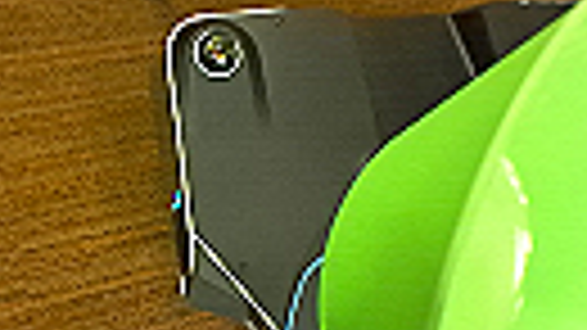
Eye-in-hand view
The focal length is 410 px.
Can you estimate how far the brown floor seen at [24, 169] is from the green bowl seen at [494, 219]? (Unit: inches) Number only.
27.7
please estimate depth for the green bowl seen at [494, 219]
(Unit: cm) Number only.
17.6
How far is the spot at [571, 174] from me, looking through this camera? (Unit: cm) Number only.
17.3
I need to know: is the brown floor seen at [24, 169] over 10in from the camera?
yep
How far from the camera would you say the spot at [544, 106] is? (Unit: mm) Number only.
161
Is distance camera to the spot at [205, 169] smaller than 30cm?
nope
